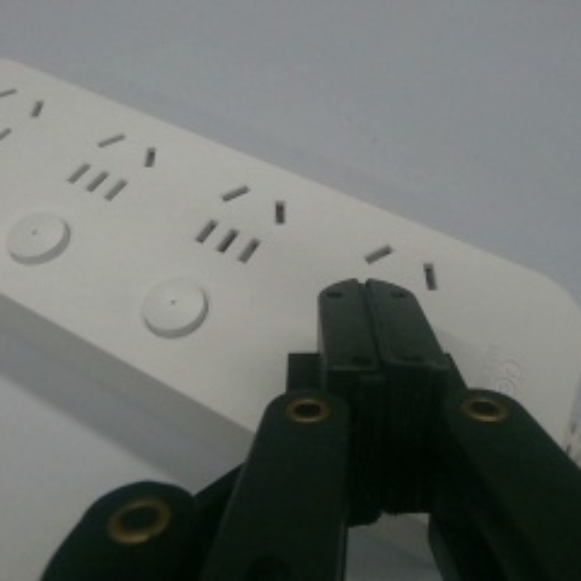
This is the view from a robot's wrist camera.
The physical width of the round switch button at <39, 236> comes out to 0.6 inches.
